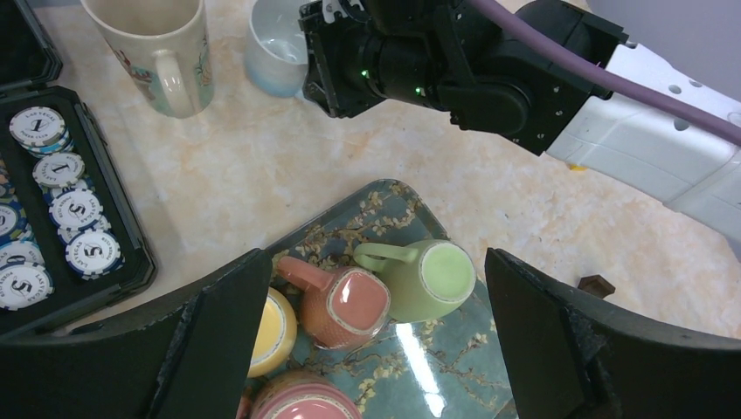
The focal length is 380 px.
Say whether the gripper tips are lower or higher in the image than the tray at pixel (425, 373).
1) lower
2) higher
2
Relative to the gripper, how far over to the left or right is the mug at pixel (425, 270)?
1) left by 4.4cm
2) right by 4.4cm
2
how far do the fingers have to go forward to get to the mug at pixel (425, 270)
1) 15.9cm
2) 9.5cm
2
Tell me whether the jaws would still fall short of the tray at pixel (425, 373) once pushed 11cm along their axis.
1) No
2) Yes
1
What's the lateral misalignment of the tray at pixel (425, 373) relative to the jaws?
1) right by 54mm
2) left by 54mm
1
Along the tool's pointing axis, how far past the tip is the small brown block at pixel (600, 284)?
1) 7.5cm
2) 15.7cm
2
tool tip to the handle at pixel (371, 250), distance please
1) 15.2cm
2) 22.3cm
2
